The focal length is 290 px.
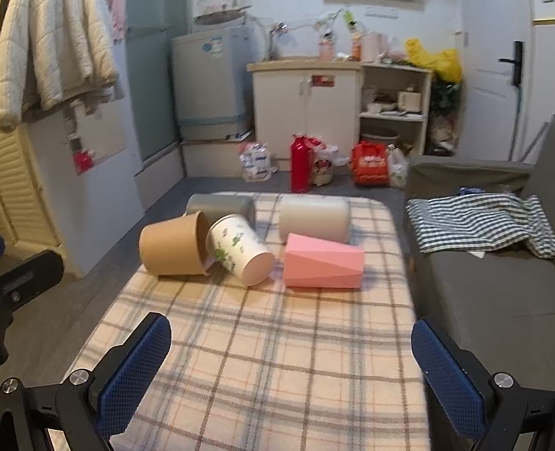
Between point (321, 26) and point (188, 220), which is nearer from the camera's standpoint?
point (188, 220)

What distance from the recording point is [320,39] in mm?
1891

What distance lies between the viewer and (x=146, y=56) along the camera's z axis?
1.51 m

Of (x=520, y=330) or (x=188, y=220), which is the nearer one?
(x=188, y=220)

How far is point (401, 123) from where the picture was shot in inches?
75.12

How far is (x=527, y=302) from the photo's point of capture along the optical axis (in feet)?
1.67

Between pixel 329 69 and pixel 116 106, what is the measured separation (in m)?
1.32

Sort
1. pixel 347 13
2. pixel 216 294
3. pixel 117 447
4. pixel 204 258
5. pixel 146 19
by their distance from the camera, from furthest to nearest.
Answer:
pixel 347 13, pixel 146 19, pixel 204 258, pixel 216 294, pixel 117 447

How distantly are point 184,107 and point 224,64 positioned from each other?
447 millimetres

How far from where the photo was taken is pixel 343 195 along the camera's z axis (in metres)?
1.74

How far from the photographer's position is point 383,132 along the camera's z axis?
1945 mm

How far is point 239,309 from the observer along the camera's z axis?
0.35 meters

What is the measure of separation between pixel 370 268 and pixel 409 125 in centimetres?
191.6

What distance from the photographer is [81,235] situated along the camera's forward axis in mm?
1160

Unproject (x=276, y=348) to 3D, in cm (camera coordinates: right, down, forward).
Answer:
(-0.2, 13.2, 29.4)

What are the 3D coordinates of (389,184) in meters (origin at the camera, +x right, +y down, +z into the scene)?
(0.741, -0.277, 1.813)

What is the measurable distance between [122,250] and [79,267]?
265 millimetres

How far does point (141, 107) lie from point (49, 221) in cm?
89.5

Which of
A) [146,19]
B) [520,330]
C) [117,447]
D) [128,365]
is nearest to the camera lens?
[128,365]

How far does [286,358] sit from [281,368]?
13mm

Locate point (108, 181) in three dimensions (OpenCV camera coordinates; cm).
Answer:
(-89.2, -23.7, 133.0)

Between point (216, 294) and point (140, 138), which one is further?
point (140, 138)

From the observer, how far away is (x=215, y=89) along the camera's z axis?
178.4 centimetres
